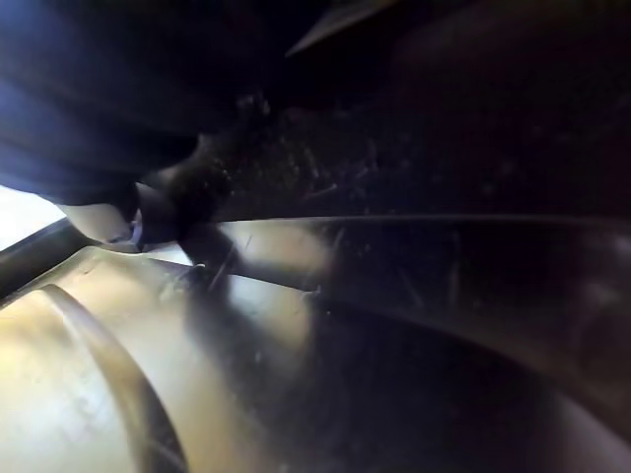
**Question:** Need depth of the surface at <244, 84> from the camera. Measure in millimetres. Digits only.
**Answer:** 93

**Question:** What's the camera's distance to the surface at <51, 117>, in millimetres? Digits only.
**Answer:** 82

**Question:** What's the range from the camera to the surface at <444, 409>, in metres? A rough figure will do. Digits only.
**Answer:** 0.07

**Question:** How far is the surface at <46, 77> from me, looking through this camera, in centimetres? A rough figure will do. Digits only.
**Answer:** 7

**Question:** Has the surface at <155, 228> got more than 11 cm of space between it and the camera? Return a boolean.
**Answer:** True

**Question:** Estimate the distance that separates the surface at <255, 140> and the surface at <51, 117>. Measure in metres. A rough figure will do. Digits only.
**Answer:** 0.06

